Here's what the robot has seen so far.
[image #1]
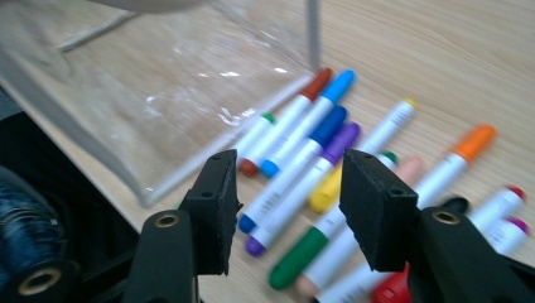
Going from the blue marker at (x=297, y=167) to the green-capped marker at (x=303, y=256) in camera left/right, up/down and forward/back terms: 1 mm to the right, 57 mm down and 33 mm back.
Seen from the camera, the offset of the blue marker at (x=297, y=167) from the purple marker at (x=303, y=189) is 4 mm to the left, 16 mm up and 10 mm forward.
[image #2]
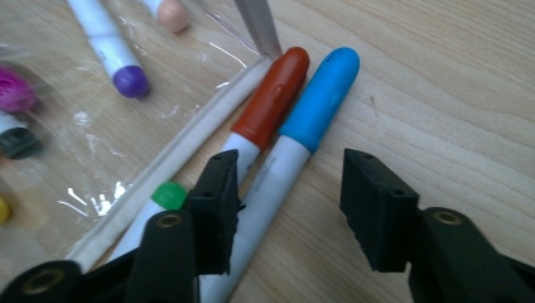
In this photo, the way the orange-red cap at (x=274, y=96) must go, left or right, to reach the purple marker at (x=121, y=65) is left.
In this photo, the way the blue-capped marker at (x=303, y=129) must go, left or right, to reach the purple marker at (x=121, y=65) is left.
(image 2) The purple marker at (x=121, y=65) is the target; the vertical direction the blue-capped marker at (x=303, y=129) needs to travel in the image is up.
